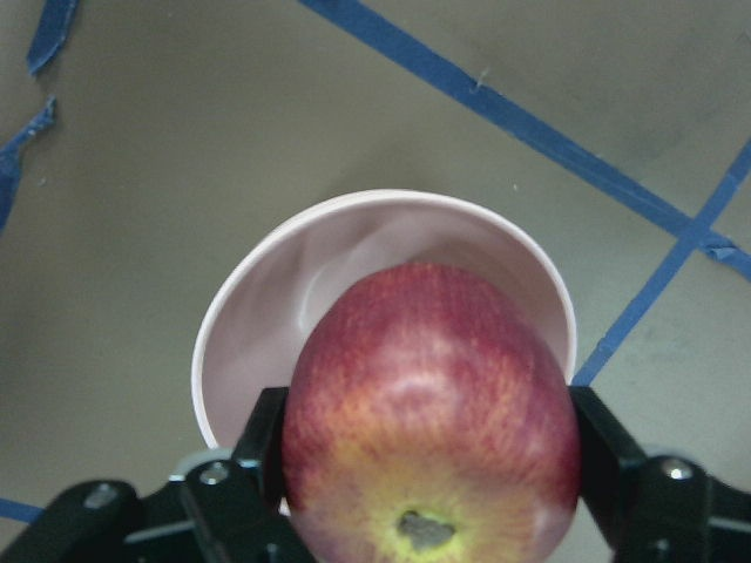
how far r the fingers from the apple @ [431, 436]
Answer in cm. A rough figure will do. It measures 5 centimetres.
